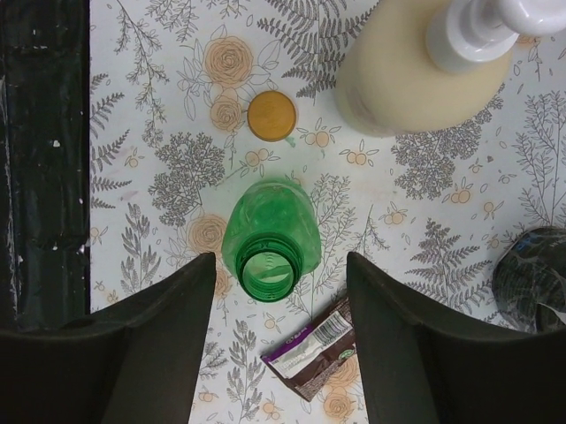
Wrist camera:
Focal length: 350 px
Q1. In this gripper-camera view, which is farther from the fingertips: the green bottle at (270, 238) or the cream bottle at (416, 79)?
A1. the cream bottle

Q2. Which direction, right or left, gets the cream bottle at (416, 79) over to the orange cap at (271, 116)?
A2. left

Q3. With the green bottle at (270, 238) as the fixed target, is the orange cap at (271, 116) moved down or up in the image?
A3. down

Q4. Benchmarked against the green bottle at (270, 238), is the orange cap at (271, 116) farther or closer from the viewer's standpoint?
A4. farther

